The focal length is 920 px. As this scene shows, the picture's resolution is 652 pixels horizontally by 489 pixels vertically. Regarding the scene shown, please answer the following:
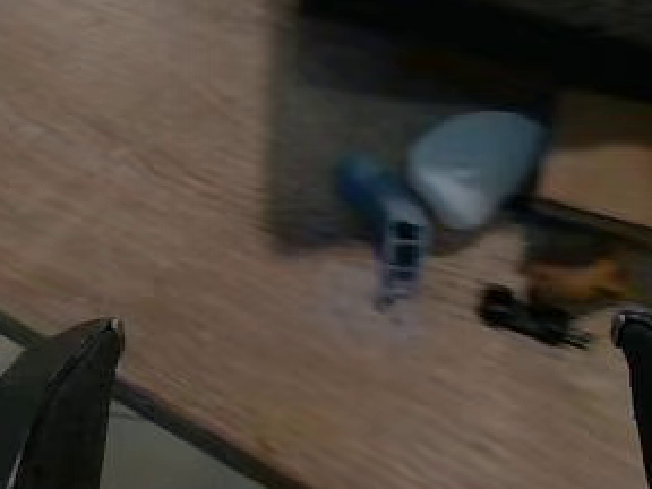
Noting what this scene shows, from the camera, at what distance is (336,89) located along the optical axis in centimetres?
19.6

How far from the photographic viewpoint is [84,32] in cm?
20.2

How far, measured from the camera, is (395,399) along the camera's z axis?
14.5cm

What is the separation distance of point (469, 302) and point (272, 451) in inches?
1.82

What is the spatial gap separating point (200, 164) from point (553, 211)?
67 millimetres

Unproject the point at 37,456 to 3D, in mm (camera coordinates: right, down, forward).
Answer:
(-25, 18, 80)

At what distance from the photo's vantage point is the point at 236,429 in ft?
0.454

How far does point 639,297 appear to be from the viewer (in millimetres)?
165

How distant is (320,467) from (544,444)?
1.32 inches

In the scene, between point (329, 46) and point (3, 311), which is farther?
point (329, 46)

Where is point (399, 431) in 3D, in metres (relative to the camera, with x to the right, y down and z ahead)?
(0.011, 0.028, 0.140)

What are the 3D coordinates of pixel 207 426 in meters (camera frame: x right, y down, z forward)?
(-0.018, 0.027, 0.138)

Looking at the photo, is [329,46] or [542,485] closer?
[542,485]

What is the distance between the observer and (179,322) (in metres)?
0.151

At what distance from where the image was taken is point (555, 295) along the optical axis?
0.164 meters

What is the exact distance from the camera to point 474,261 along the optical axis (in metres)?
0.169

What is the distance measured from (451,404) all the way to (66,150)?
0.287ft

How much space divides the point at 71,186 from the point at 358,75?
6.8 centimetres

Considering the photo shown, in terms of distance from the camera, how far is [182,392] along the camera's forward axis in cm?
14.2

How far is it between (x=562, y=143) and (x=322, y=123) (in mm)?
48
